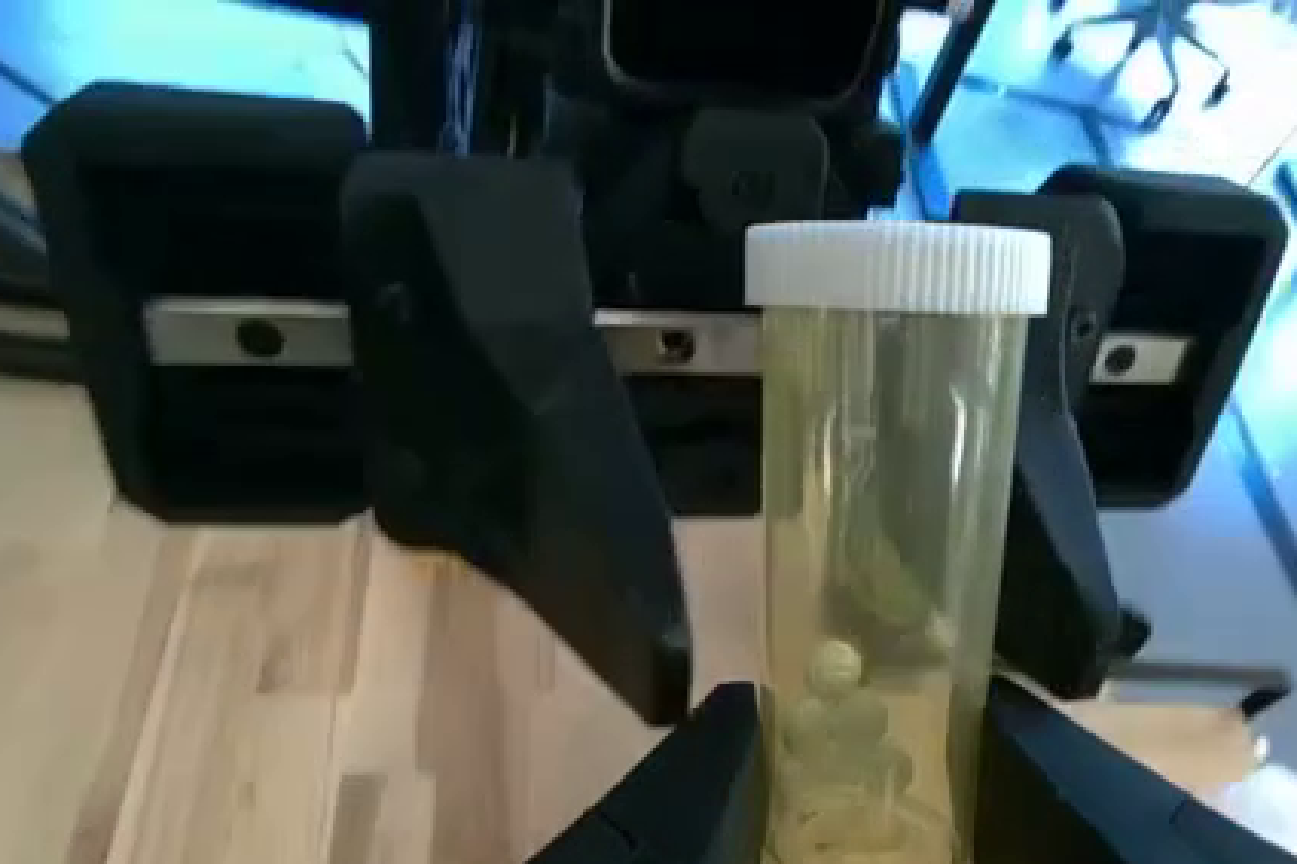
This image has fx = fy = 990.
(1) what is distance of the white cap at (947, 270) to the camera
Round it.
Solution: ~8 centimeters
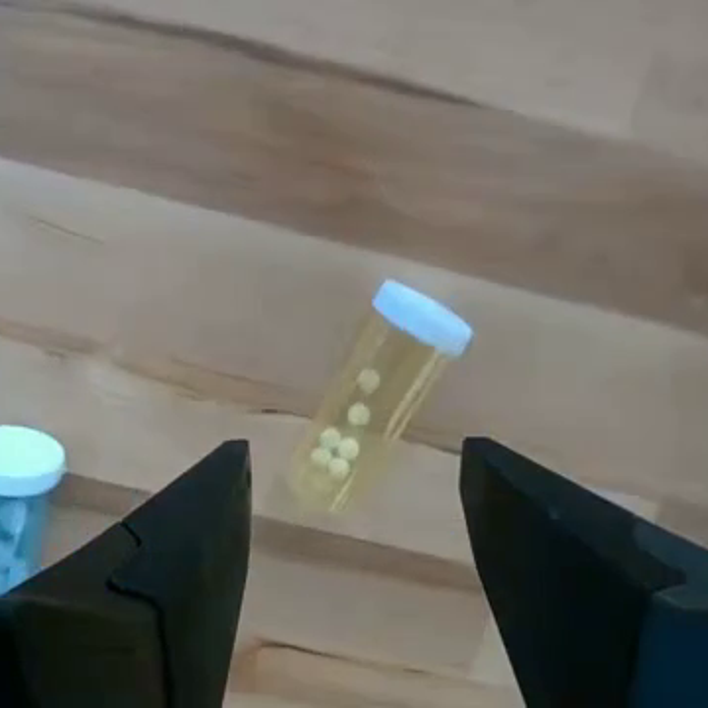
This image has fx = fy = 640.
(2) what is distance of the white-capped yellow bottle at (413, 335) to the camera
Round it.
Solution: ~18 centimeters
